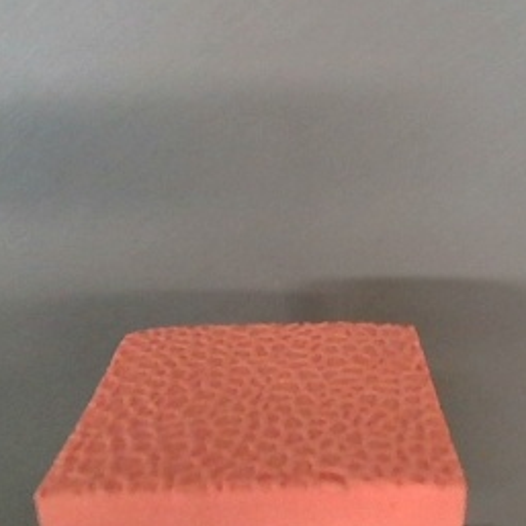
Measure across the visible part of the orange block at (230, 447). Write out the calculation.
Actual size ~ 5.9 cm
Endpoints: (63, 452), (451, 441)
Size in pixels = sqrt((451 - 63)**2 + (452 - 441)**2) = 388 px
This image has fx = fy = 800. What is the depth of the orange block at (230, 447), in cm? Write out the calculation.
Depth = focal length * actual size / size in pixels = 800 * 5.9 / 388 = 12.2 cm
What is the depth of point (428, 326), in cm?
20.1
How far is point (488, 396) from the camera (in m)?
0.200
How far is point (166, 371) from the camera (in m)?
0.143
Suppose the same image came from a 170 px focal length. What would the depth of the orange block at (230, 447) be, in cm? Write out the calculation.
Depth = focal length * actual size / size in pixels = 170 * 5.9 / 388 = 2.6 cm
